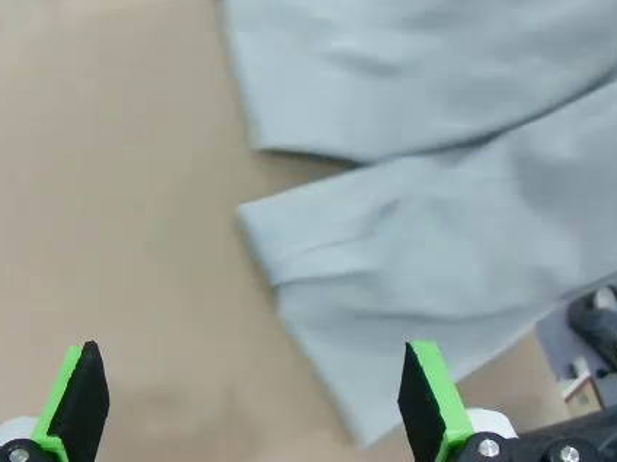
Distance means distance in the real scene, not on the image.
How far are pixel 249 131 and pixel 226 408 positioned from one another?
0.898ft

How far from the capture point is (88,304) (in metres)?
0.424

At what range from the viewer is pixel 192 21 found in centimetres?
55.7

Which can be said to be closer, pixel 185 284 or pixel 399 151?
pixel 185 284

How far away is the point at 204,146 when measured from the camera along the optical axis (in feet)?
1.676

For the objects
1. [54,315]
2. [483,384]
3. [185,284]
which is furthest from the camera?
[483,384]

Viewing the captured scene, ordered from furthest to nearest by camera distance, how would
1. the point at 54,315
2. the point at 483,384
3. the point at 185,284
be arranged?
the point at 483,384 > the point at 185,284 > the point at 54,315

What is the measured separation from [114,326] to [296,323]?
0.163 metres

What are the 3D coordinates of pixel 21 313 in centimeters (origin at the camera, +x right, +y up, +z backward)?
(-24.2, -7.2, -40.0)

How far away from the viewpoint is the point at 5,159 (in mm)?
437

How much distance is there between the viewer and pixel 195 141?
509 millimetres

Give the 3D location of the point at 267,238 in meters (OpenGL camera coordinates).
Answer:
(-0.037, -0.007, -0.481)

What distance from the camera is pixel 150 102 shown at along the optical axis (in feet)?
1.662

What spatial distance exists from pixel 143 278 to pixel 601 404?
5.320ft

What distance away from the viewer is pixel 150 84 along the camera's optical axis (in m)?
0.513

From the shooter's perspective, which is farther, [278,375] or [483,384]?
[483,384]

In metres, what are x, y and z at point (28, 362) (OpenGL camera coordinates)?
(-0.231, -0.112, -0.390)

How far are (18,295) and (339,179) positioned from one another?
31.9 centimetres

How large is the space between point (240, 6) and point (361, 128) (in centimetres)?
20.5

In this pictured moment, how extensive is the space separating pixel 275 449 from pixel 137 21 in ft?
1.522

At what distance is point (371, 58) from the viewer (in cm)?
61.5

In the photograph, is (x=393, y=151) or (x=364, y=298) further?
(x=393, y=151)

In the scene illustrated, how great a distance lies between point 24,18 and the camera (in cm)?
48.8
